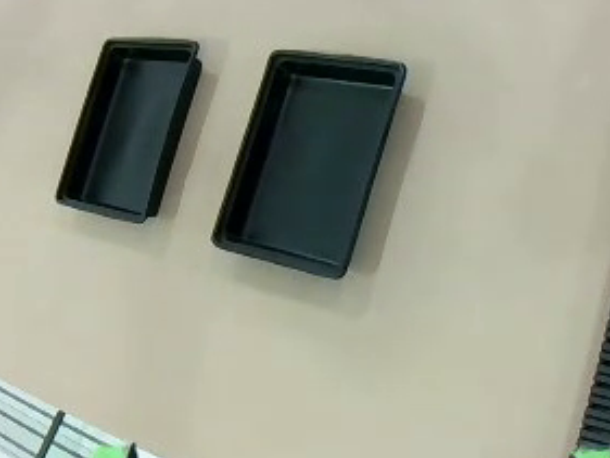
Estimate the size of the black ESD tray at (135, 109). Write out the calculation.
True size ≈ 19.2 cm
Opposite edges: (103, 213), (157, 39)
Apparent size = √((157 - 103)² + (213 - 39)²) = 182 px
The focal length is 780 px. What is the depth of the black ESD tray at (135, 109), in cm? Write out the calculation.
Distance from the camera = focal length · true size / apparent size = 780 · 19.2 / 182 = 82.3 cm
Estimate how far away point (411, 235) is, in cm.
63.6
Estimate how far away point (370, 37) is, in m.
0.694
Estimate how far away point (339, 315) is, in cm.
65.1
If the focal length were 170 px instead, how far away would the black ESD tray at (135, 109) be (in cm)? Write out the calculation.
Distance from the camera = focal length · true size / apparent size = 170 · 19.2 / 182 = 17.9 cm
